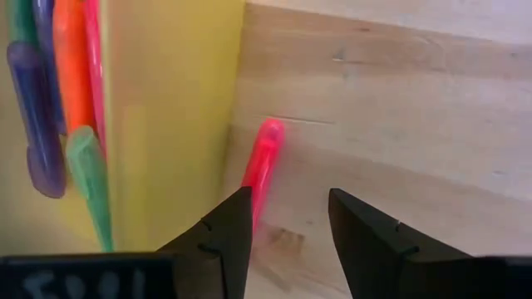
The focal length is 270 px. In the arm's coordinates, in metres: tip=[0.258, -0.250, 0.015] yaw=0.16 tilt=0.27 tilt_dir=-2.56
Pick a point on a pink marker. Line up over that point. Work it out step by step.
Pink marker: at (268, 141)
Where the gripper would land: (296, 188)
Error right in the image: about -0.012 m
Error up in the image: about 0.021 m
Image right, in the arm's axes = (cos(yaw), sin(yaw)) = (cos(0.16), sin(0.16)) = (0.987, 0.159)
Image up, in the arm's axes = (-sin(yaw), cos(yaw)) = (-0.159, 0.987)
Move = error right * image right + error up * image up = -0.012 * (0.987, 0.159) + 0.021 * (-0.159, 0.987) = (-0.015, 0.019) m
New position = tip + move = (0.258, -0.250) + (-0.015, 0.019) = (0.243, -0.231) m
Length of the move = sqrt((-0.015)^2 + 0.019^2) = 0.024 m
Lined up before the move (within 0.02 m)? 0.024 >= 0.02, so no
